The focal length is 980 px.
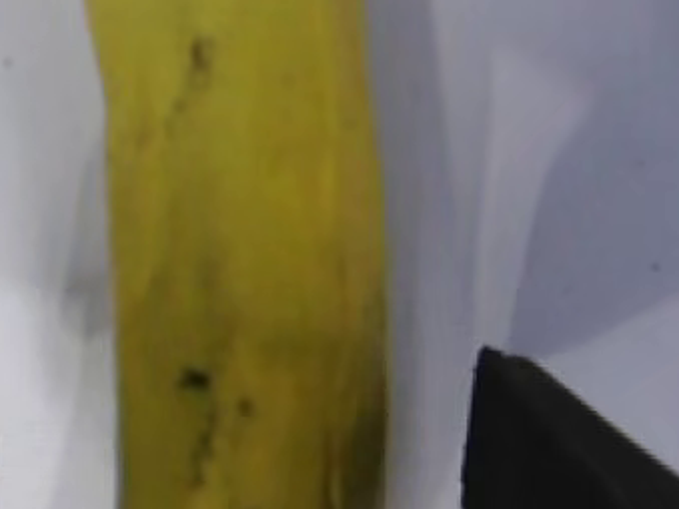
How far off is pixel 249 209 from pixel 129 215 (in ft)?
0.05

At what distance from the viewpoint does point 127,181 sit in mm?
110

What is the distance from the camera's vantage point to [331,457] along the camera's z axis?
0.362ft

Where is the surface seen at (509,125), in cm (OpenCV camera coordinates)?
(2.4, -1.8, 14.0)

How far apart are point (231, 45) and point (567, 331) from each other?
2.66 inches

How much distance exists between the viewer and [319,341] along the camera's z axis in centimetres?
10.8

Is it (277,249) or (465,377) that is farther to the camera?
(465,377)

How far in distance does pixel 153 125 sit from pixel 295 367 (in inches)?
1.23

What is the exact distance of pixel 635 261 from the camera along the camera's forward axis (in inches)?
5.66

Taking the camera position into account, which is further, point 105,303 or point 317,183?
point 105,303

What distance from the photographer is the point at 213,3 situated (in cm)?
10.6

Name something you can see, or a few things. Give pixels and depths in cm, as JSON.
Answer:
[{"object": "banana", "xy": [239, 279], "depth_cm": 10.7}]

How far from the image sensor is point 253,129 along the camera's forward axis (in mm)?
107

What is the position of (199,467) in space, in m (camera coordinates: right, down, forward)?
(-0.015, 0.023, 0.107)

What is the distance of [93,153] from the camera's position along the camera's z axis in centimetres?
13.8

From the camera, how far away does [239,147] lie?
10.7 cm

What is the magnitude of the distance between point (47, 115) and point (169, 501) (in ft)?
0.20
